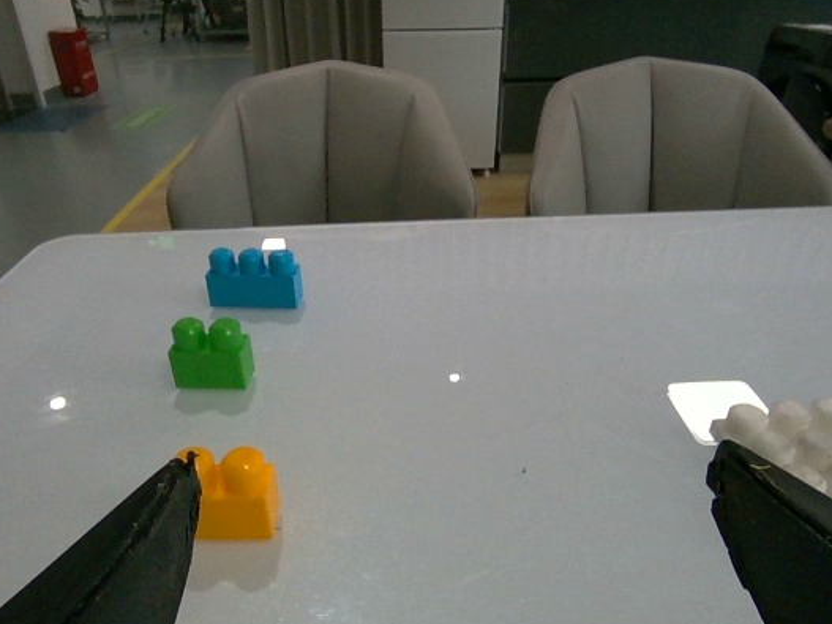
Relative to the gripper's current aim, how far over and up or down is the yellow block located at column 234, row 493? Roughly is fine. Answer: Left: 10 cm and down: 22 cm.
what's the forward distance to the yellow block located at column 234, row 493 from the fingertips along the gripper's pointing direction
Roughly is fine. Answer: 20 cm.
